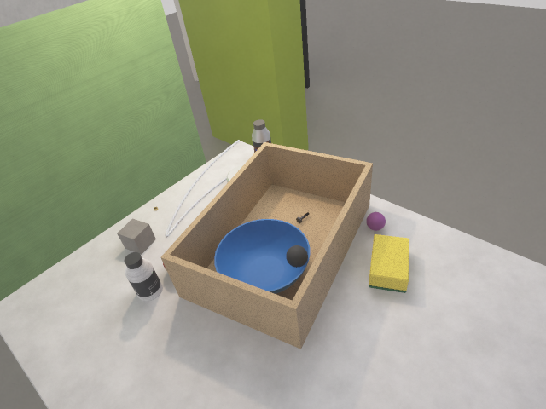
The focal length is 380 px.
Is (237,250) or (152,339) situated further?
(237,250)

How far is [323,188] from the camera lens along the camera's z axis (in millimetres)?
890

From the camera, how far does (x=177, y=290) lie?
0.72 metres

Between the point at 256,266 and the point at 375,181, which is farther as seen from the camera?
the point at 375,181

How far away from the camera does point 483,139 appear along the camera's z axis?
2351 millimetres

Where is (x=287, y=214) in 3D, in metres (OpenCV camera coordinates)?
(0.034, 0.023, 0.877)

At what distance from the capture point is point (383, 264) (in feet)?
2.29

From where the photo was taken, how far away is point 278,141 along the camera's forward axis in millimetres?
2255

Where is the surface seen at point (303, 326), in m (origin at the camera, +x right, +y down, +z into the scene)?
(0.049, 0.198, 0.614)

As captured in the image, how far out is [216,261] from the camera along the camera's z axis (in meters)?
0.72

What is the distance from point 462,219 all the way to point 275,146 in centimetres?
138.4

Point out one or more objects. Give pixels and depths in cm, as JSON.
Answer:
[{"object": "bowl", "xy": [261, 254], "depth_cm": 78.9}, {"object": "sponge", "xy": [390, 263], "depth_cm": 69.7}, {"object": "ball", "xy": [297, 256], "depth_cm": 67.5}, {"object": "cube", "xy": [136, 236], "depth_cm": 81.1}]

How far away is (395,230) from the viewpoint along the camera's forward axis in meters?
0.81

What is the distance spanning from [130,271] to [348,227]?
16.28 inches

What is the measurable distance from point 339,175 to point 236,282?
0.37m

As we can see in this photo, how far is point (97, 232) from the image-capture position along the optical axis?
1160mm

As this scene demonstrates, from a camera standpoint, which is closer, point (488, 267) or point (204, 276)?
point (204, 276)

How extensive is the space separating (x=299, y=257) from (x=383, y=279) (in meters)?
0.16
